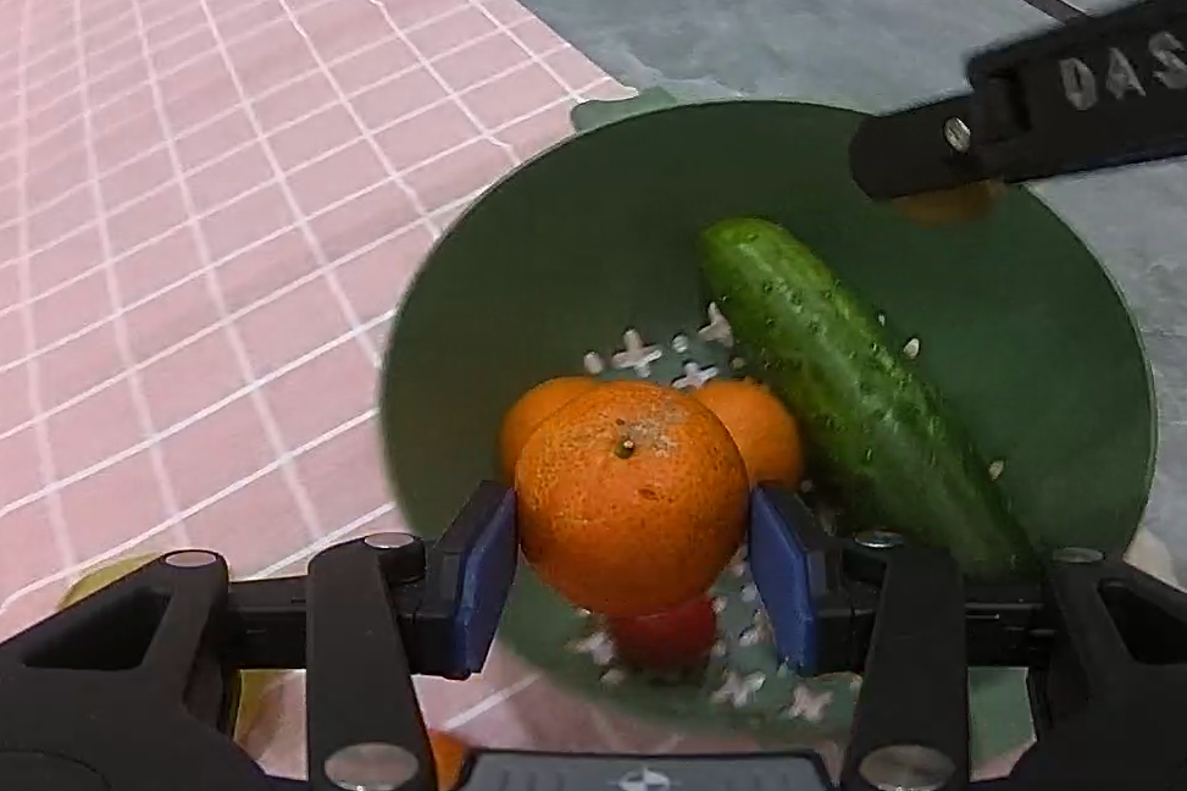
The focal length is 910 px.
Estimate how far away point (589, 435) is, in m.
0.14
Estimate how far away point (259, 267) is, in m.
0.36
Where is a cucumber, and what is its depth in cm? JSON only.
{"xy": [885, 443], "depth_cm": 22.4}
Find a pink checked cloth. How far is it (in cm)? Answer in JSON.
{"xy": [65, 294], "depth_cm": 35.8}
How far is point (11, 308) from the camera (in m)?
0.35
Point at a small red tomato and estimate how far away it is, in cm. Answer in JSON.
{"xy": [669, 642], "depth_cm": 22.7}
